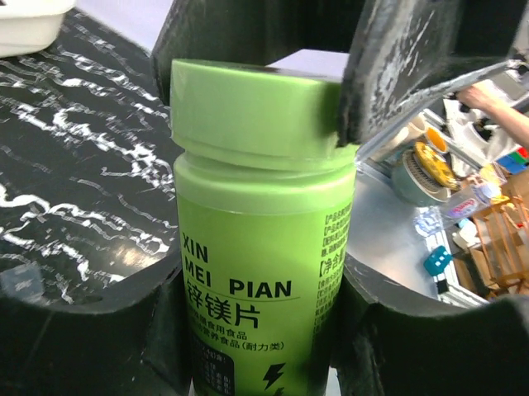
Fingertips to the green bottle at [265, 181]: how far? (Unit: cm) 8.3 centimetres
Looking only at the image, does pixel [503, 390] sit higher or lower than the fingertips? lower
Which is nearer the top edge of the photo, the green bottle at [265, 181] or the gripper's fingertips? the green bottle at [265, 181]
